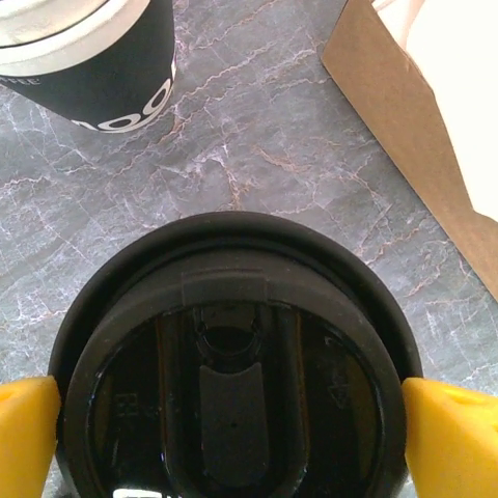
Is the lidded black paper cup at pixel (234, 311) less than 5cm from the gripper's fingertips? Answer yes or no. yes
